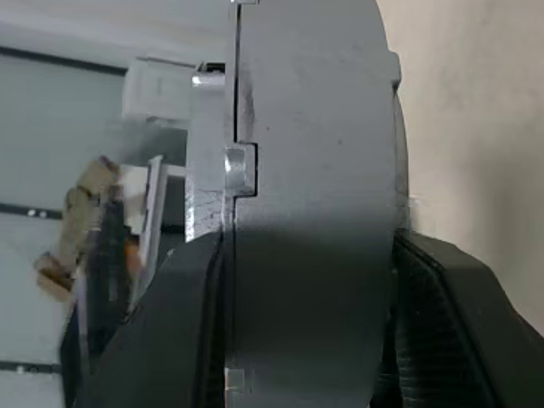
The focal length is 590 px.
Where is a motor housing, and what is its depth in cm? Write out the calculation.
Position in the image: (306, 200)
Opposite edges: (187, 201), (406, 201)
Span in the image = 406 - 187 = 219 px
Physical span ≈ 3.6 cm
Distance from the camera = focal length * physical span / span in the image = 590 * 3.6 / 219 = 9.7 cm
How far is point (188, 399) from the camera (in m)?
0.06
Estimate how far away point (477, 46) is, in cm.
26.4
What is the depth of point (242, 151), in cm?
9.1
